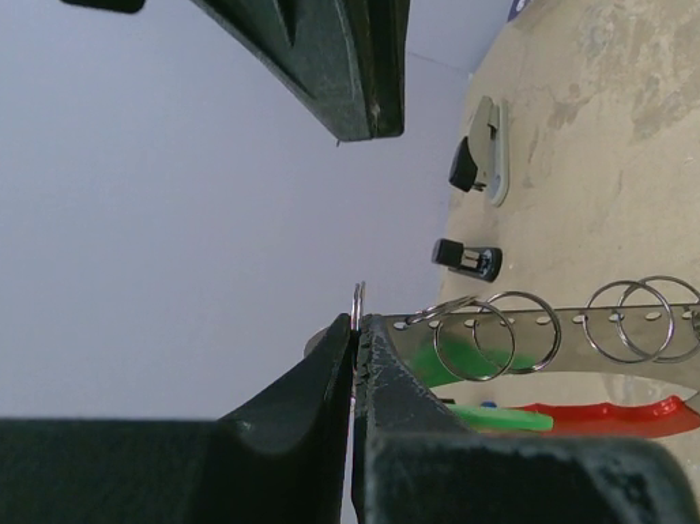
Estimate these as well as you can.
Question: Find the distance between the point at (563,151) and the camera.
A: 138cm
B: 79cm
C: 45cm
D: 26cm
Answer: C

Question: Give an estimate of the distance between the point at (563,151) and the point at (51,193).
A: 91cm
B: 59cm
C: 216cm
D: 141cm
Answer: B

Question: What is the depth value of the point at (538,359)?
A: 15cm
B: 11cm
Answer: A

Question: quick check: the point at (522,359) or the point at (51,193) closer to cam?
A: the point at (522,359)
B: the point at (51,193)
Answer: A

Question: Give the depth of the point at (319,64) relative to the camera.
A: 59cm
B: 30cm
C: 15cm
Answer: C

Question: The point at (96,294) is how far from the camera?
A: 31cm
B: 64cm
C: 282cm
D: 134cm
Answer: B

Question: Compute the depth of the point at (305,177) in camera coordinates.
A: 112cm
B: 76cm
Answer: B

